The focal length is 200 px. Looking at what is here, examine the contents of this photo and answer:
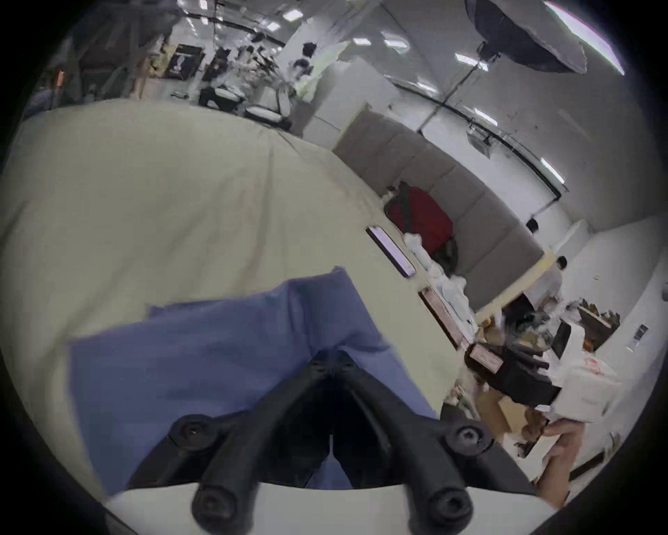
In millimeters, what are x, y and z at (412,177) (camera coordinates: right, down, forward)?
(328, -384, 740)

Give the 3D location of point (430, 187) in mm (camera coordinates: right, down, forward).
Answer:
(382, -323, 695)

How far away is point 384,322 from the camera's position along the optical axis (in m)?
0.281

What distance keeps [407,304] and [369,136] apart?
89.5cm

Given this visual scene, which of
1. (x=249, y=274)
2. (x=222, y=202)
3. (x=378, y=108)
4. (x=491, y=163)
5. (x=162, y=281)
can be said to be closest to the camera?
(x=162, y=281)

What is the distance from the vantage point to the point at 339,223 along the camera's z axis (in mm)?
410

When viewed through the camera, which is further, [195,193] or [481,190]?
[481,190]

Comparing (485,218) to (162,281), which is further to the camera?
(485,218)

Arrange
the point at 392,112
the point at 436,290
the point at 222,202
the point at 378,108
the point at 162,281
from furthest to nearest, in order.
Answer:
1. the point at 392,112
2. the point at 378,108
3. the point at 436,290
4. the point at 222,202
5. the point at 162,281

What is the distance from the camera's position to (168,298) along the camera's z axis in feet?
0.410

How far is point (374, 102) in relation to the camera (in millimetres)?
2424

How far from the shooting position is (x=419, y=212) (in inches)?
24.90

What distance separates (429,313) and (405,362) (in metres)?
0.184

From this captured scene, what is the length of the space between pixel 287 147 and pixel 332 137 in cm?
274.0

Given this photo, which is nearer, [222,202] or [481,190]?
[222,202]

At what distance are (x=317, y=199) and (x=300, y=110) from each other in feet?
11.359

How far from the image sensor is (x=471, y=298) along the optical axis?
619 mm

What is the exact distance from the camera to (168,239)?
15.5 cm

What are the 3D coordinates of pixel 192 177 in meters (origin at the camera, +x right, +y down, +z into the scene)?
(-0.220, -0.140, 0.235)

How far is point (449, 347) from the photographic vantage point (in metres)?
0.352

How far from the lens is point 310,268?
261mm

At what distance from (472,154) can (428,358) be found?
6.651 metres

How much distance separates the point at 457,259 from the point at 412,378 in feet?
1.800
